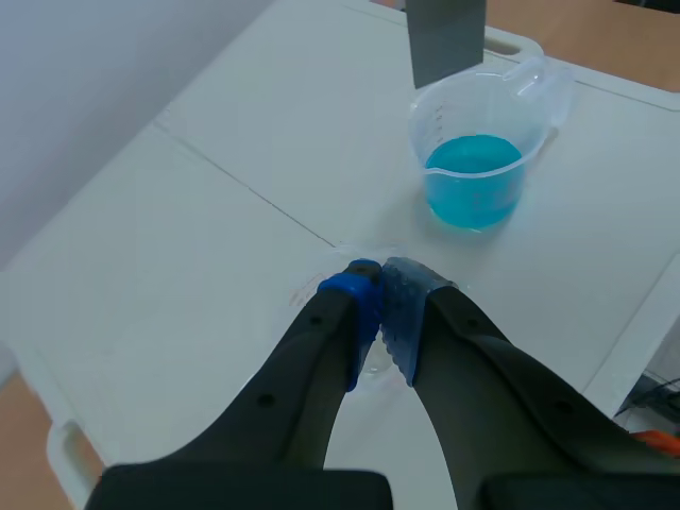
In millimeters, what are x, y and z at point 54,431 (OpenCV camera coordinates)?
(-251, 147, 360)

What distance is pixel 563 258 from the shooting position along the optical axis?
12.17 inches

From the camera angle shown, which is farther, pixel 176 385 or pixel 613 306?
pixel 176 385

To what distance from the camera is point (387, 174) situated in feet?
1.25

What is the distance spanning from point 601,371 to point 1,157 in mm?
685

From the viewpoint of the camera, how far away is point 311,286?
0.35m

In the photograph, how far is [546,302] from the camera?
0.30 m

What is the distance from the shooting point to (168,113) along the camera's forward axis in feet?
1.64

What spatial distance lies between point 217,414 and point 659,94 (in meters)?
0.45

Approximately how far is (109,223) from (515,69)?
41.5cm

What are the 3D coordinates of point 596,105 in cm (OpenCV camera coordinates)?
(21.9, -13.6, 35.7)

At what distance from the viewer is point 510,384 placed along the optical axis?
0.237 ft

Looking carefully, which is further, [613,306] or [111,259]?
[111,259]

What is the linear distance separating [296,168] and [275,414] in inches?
14.43

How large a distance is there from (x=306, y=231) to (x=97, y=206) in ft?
0.85

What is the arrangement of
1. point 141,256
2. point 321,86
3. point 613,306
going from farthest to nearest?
point 321,86 → point 141,256 → point 613,306

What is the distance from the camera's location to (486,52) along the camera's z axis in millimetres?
419

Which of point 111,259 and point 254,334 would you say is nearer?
point 254,334

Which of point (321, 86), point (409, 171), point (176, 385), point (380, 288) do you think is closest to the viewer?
point (380, 288)

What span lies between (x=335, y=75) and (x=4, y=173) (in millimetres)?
445

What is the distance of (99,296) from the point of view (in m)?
0.41

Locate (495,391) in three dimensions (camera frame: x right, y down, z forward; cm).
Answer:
(2.7, 2.3, 7.5)

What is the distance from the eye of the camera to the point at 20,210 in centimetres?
57.0
